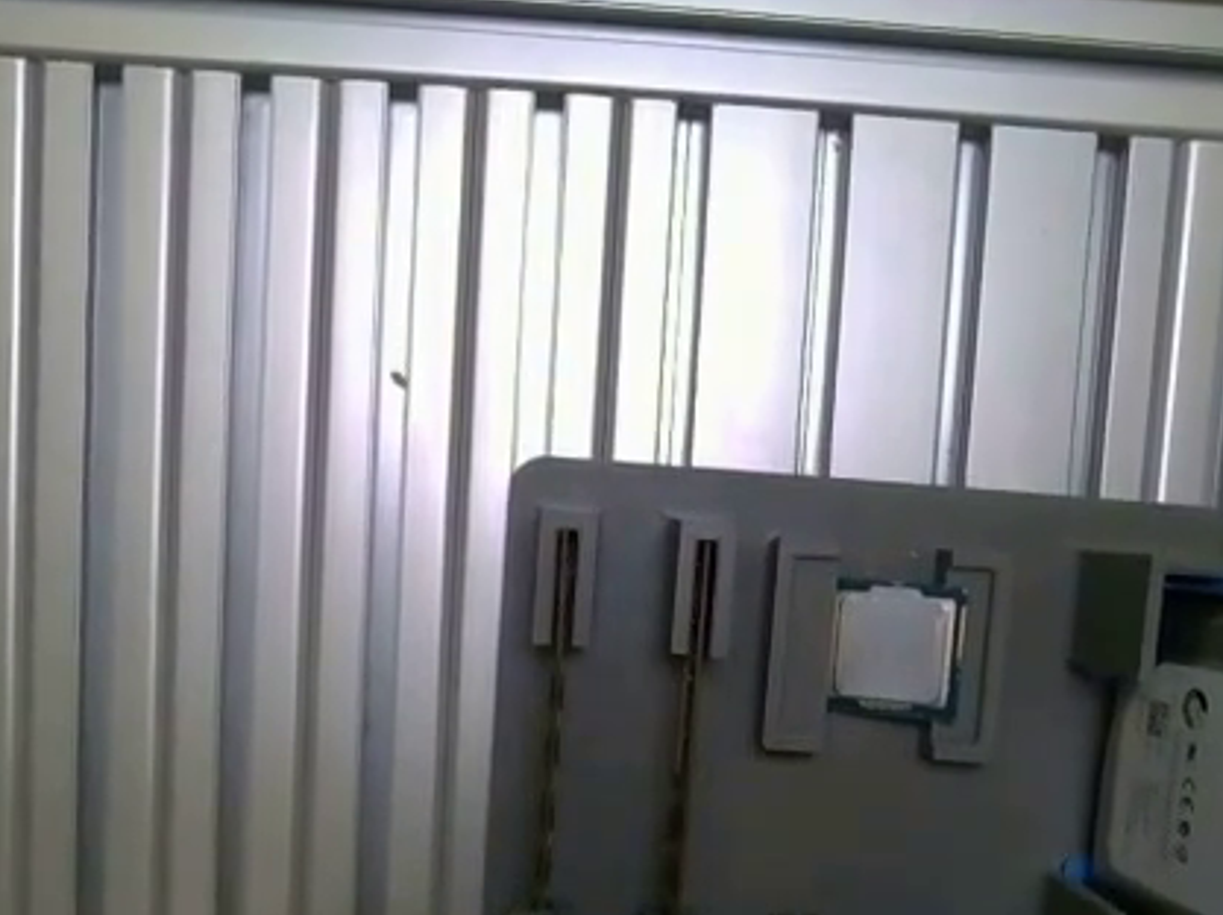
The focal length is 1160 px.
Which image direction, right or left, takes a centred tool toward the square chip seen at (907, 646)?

Right.

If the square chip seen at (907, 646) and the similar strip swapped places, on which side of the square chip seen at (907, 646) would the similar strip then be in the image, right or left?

Right.

